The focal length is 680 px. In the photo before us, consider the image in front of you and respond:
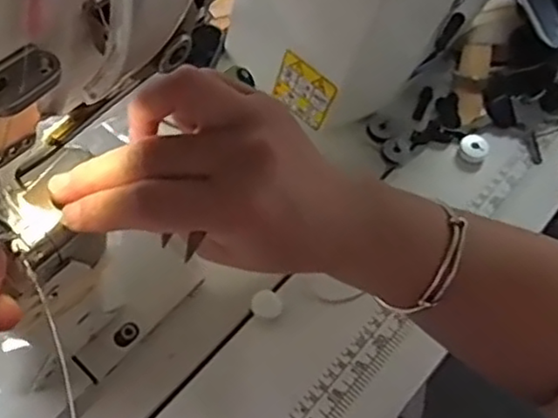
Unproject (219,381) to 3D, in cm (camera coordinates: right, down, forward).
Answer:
(-3.9, 11.3, 44.9)

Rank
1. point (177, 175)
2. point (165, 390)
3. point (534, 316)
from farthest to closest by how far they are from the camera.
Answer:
point (165, 390)
point (534, 316)
point (177, 175)

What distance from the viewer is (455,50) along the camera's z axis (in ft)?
2.034

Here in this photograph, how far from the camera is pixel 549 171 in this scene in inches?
21.90

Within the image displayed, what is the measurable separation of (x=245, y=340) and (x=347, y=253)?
165 millimetres

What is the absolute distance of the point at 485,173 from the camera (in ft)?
1.819

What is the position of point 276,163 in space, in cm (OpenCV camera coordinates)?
(-0.1, -1.8, 27.5)

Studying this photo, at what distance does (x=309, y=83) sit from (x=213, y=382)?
22.8 cm

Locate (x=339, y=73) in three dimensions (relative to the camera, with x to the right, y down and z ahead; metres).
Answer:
(0.042, -0.096, 0.489)

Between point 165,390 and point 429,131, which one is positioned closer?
point 165,390

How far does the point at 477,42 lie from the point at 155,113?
420 millimetres

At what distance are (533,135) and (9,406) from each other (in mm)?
442

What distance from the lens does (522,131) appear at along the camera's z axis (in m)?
0.574

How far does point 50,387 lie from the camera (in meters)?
0.419

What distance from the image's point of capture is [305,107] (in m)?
0.538

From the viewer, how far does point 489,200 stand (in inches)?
21.41

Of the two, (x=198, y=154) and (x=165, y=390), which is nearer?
(x=198, y=154)

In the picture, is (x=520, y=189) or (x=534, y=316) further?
(x=520, y=189)

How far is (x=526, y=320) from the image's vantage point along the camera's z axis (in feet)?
1.189

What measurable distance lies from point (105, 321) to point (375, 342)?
0.594ft

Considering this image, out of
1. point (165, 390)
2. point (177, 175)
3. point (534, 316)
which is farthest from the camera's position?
point (165, 390)

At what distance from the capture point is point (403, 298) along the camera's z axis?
1.158 ft

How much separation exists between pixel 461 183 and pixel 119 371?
297 mm
